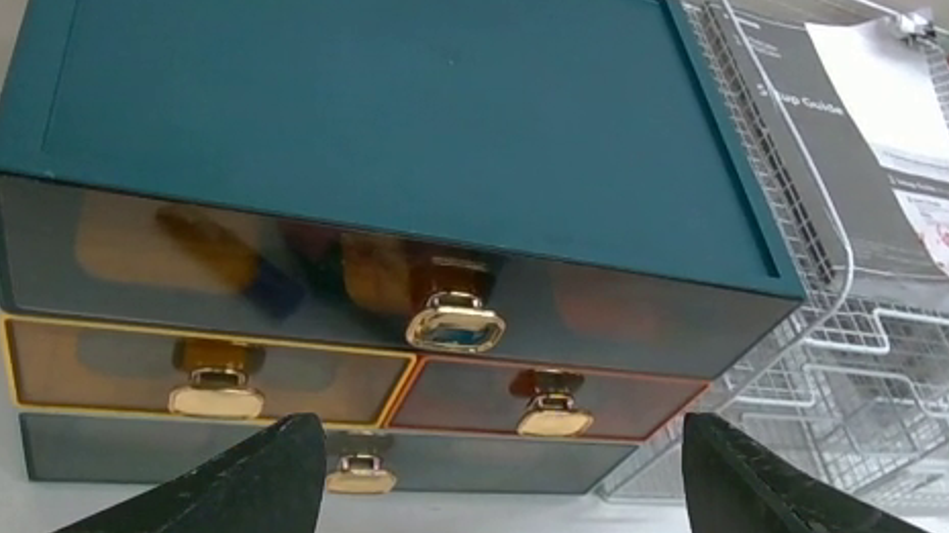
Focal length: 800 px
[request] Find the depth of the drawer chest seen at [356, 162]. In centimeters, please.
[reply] The drawer chest seen at [356, 162] sits about 30.2 centimeters away.
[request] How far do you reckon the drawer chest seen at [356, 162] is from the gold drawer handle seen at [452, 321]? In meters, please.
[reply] Roughly 0.071 meters.
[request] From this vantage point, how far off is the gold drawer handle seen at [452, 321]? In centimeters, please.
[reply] I'd estimate 31.9 centimeters.
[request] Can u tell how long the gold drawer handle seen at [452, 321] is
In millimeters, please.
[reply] Around 38 millimeters long.
